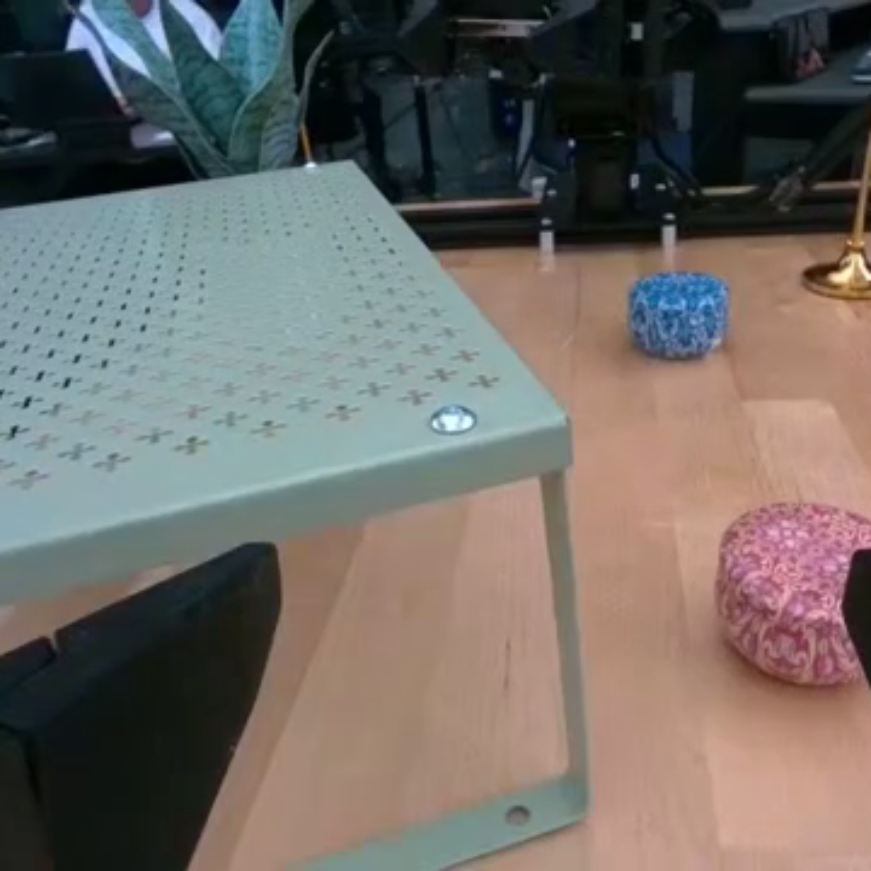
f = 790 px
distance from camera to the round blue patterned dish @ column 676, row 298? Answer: It's roughly 48.7 centimetres from the lens.
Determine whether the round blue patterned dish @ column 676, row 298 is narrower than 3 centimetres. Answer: no
